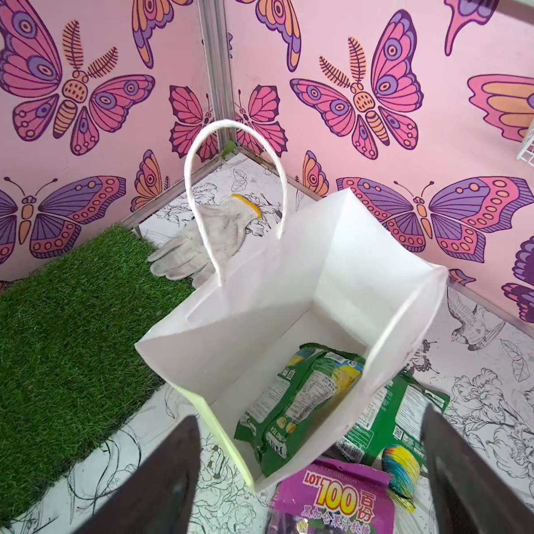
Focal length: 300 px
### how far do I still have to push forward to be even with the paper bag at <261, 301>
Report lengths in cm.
The paper bag at <261, 301> is 20.1 centimetres ahead.

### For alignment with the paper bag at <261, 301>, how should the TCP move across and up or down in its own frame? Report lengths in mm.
Go 48 millimetres to the left and 89 millimetres down.

